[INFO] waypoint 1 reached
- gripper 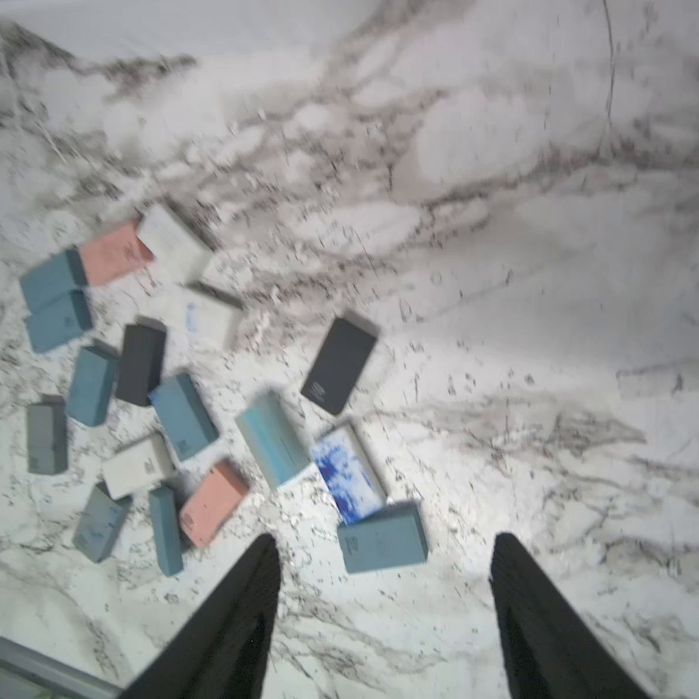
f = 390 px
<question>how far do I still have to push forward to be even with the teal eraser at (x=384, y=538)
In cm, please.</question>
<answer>Close to 8 centimeters.</answer>
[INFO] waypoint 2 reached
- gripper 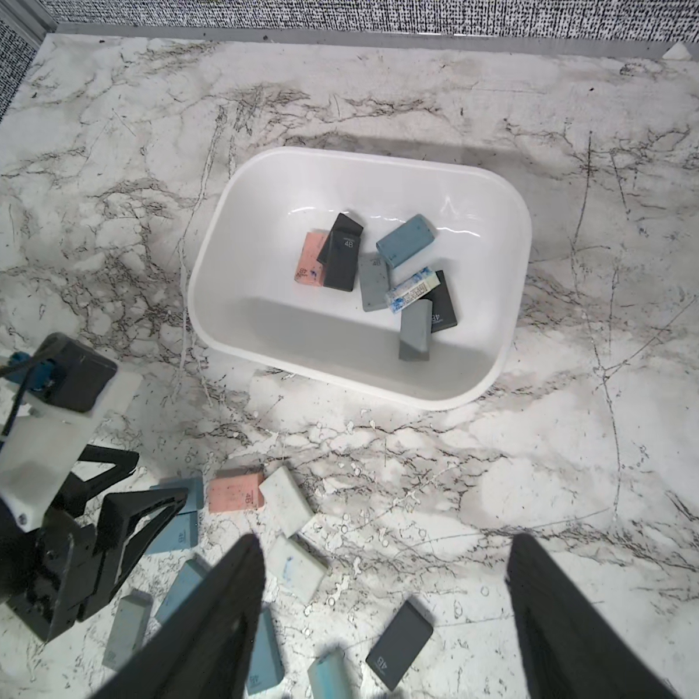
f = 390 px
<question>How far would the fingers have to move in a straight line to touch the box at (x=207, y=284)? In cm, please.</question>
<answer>Around 28 centimeters to the box at (x=207, y=284).</answer>
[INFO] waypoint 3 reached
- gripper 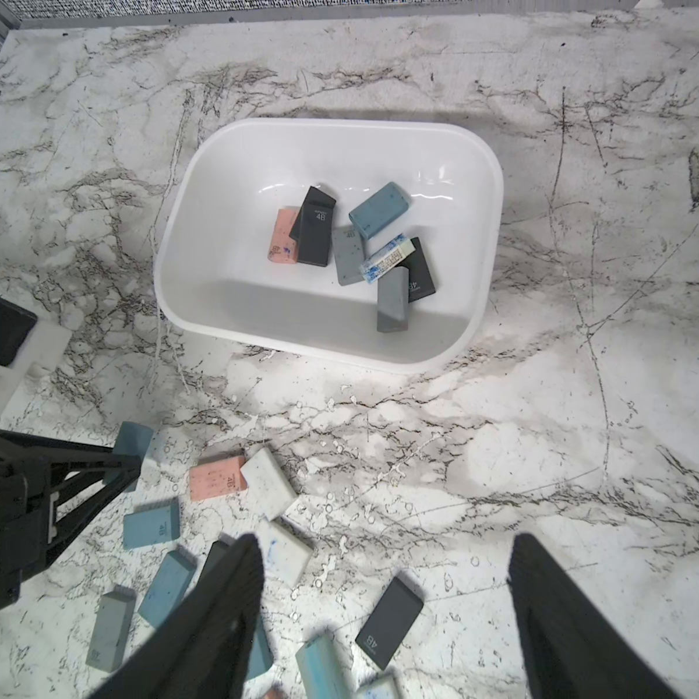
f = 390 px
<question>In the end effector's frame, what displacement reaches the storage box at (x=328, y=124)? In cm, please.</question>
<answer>5 centimeters left, 9 centimeters up and 27 centimeters forward to reach the storage box at (x=328, y=124).</answer>
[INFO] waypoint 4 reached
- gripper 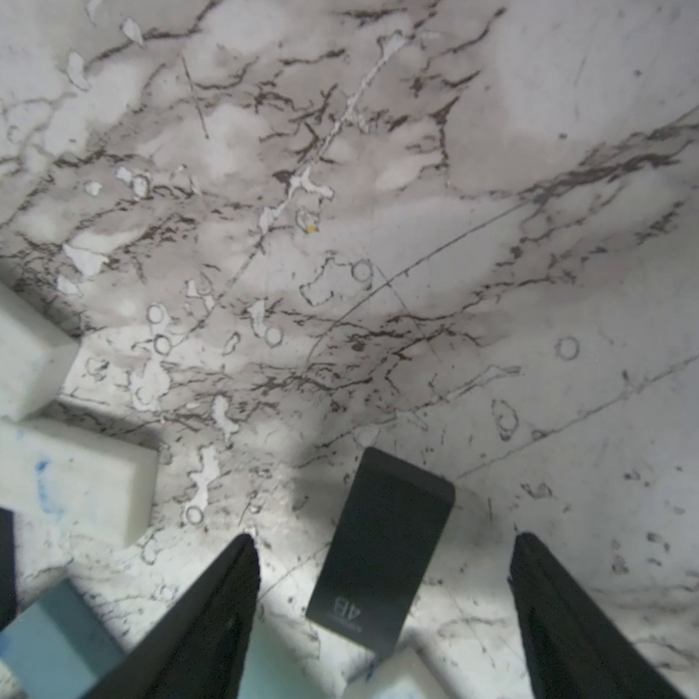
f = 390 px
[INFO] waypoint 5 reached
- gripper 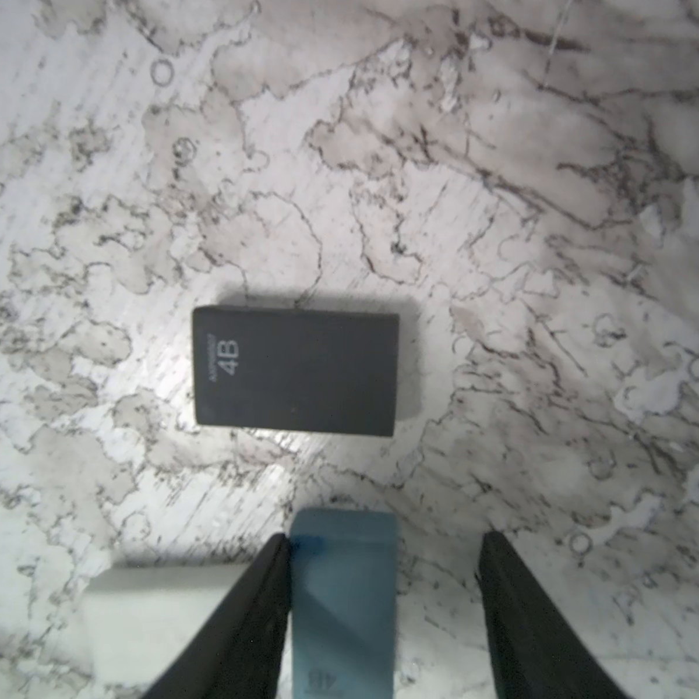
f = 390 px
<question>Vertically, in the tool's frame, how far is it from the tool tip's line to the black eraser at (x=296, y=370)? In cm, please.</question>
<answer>Move 4 centimeters up.</answer>
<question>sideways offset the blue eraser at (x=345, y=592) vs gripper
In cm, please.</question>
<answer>Estimate: 1 centimeter left.</answer>
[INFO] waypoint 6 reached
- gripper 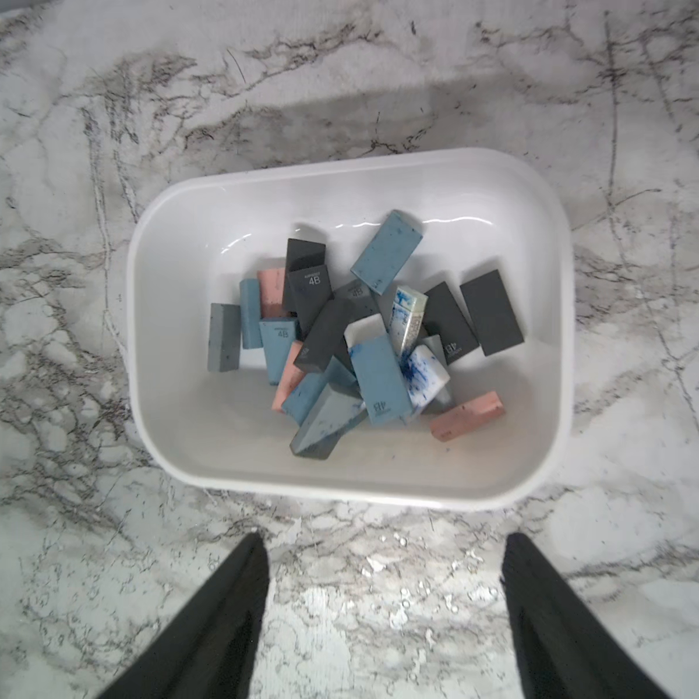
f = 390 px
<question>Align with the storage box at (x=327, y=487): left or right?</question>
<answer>Left, that's it.</answer>
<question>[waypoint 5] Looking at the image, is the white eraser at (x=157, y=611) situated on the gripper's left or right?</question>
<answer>For the white eraser at (x=157, y=611), it's left.</answer>
